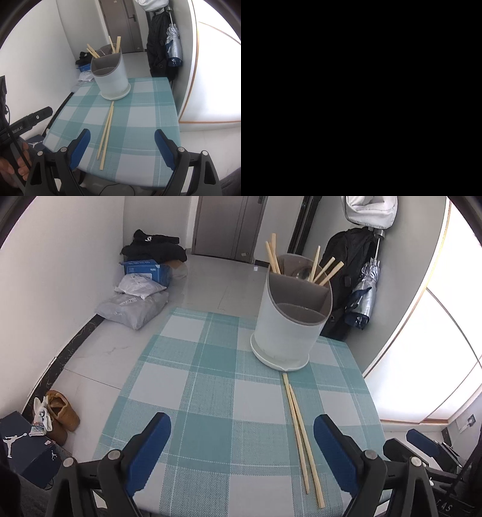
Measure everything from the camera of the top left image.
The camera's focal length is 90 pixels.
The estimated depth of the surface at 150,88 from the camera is 329 millimetres.
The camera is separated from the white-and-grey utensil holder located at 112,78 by 264 millimetres.
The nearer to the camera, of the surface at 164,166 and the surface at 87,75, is the surface at 164,166.
